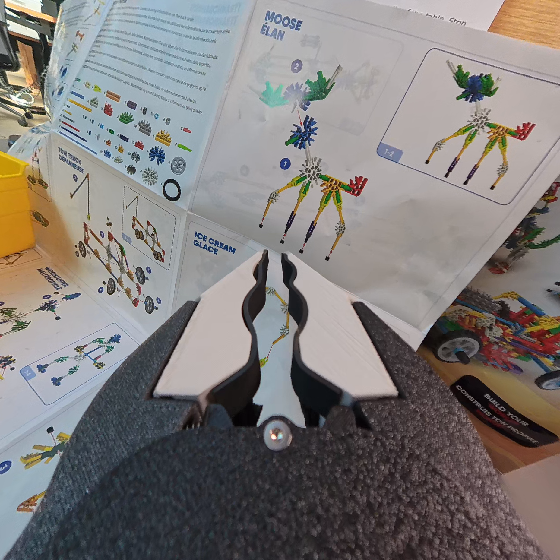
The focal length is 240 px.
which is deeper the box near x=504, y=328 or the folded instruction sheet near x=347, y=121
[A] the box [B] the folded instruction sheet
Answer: [A] the box
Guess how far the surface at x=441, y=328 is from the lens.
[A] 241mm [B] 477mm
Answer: [A] 241mm
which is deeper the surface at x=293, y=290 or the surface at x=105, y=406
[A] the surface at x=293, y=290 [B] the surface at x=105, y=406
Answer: [A] the surface at x=293, y=290
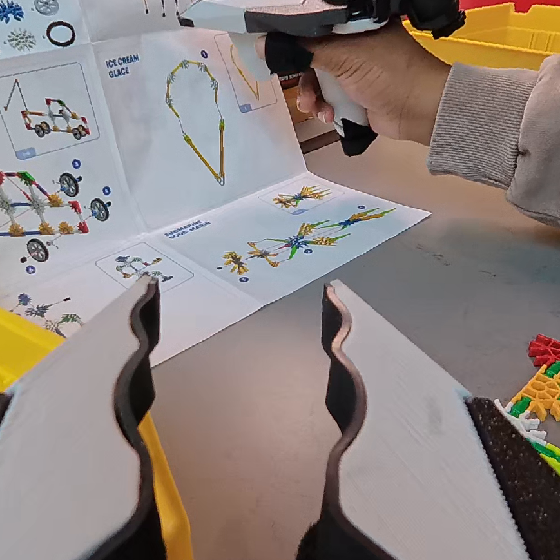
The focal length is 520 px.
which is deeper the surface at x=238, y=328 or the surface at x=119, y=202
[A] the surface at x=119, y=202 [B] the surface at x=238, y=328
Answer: [A] the surface at x=119, y=202
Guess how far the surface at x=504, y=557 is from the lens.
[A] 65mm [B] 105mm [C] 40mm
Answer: [A] 65mm
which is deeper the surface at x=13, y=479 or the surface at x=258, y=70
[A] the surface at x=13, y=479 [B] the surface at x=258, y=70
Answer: [B] the surface at x=258, y=70
